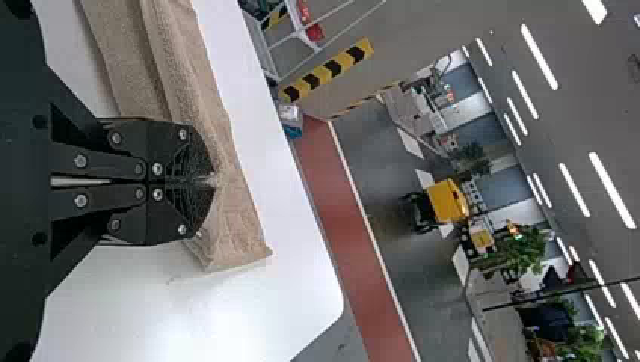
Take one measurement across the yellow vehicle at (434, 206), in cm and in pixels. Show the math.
Real span ≈ 74.4 cm
Endpoints: (412, 214), (463, 197)
Span in pixels = sqrt((463 - 412)^2 + (214 - 197)^2) = 54 px
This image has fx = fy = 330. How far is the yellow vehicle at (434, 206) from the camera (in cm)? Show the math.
Distance = focal length * real span / span in pixels = 330 * 74.4 / 54 = 454.7 cm
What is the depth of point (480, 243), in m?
7.752
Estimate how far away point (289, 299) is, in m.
0.452
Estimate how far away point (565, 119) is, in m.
5.617
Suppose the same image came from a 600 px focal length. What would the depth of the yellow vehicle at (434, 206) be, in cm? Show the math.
Distance = focal length * real span / span in pixels = 600 * 74.4 / 54 = 826.7 cm
